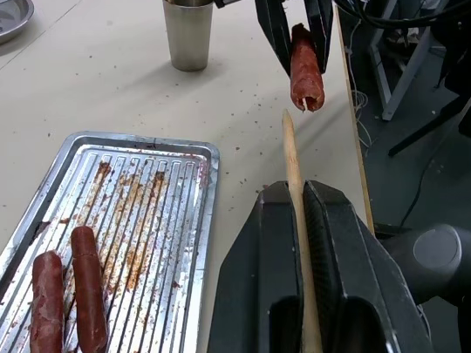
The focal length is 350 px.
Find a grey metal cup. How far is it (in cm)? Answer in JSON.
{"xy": [187, 16], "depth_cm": 37.9}
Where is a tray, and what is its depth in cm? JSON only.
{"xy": [143, 191], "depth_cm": 29.6}
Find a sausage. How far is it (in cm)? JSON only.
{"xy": [48, 315], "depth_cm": 20.6}
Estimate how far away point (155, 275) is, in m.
0.246
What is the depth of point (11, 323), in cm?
21.6
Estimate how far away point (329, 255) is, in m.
0.066
